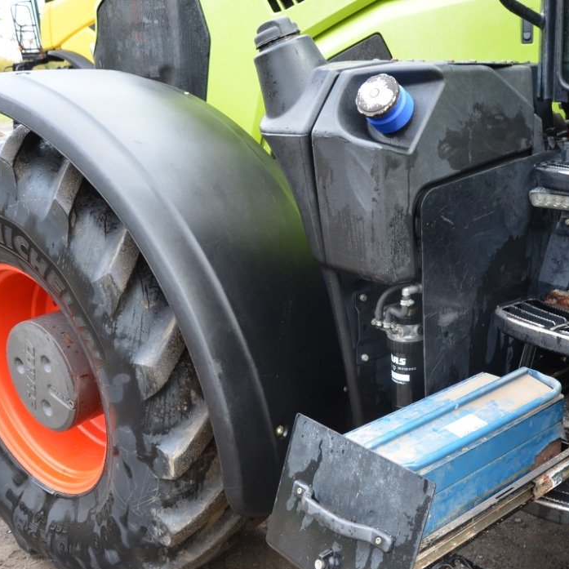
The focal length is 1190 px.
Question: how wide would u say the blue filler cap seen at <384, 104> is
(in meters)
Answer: 0.13 m

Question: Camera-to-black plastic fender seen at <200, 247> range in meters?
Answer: 3.27 m

